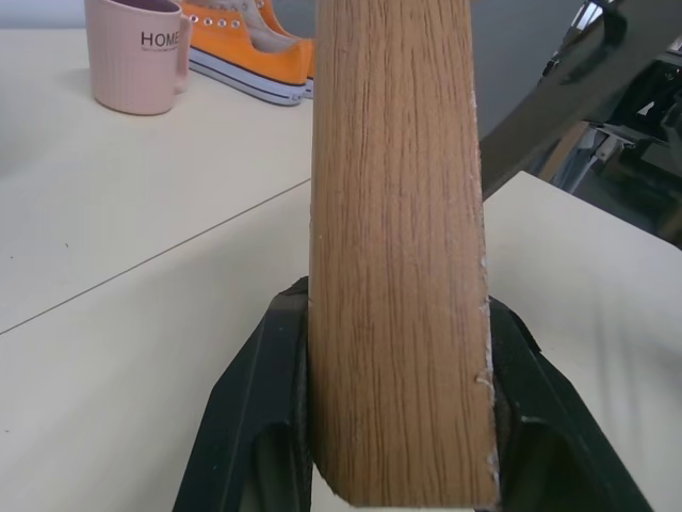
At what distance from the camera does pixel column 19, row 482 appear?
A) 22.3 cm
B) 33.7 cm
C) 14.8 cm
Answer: C
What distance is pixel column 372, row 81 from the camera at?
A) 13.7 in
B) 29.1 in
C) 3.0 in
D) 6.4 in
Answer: C
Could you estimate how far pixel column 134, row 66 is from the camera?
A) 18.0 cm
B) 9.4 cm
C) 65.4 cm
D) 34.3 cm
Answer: D
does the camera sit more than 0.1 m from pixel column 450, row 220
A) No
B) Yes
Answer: A
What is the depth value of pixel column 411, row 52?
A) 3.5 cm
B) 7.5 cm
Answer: B
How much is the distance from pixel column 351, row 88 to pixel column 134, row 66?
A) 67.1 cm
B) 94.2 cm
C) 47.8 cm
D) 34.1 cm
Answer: D
